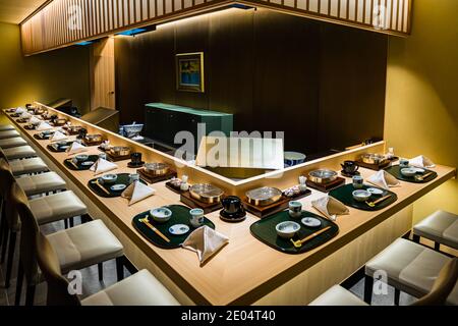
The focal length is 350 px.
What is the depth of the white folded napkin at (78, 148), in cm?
373.6
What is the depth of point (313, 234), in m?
1.772
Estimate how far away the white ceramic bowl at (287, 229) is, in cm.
180.9
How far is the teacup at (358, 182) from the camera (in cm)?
246.3
